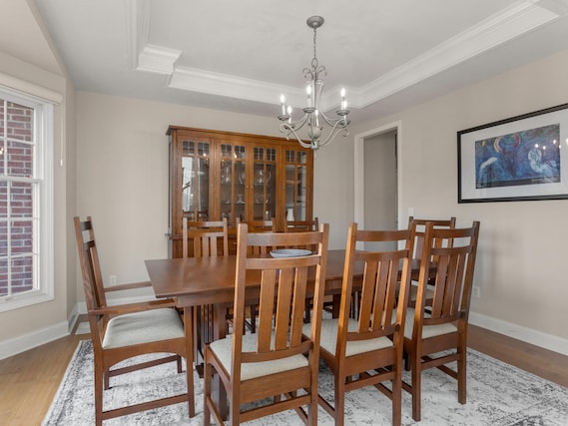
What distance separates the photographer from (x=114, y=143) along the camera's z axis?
3610mm

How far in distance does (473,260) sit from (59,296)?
328 centimetres

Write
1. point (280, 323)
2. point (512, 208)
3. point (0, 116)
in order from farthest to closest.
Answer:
point (512, 208)
point (0, 116)
point (280, 323)

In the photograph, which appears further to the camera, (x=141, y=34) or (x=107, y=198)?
(x=107, y=198)

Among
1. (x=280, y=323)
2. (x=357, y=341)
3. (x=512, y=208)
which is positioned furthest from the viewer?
(x=512, y=208)

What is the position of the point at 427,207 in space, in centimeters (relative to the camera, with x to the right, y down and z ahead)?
(169, -7, 392)

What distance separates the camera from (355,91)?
3990 mm

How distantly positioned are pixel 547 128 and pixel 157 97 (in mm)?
3783

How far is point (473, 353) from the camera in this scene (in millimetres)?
2650

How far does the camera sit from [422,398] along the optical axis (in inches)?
79.0

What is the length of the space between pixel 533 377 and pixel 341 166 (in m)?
3.38

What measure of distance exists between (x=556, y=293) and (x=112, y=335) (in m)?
3.35

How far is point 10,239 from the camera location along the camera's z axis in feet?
8.31

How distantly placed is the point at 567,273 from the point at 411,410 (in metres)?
1.90

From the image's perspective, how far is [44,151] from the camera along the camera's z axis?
109 inches

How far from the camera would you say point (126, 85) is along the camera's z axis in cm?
331

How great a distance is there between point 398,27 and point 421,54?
1.99ft

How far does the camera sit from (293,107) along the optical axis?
400 cm

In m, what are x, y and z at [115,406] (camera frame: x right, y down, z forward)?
(-0.96, 1.10, 1.81)

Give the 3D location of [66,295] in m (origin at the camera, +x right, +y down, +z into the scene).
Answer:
(-1.99, 0.76, 2.91)

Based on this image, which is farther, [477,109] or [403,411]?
[477,109]

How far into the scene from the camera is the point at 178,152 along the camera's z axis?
350 cm

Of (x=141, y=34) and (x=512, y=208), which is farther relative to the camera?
(x=512, y=208)
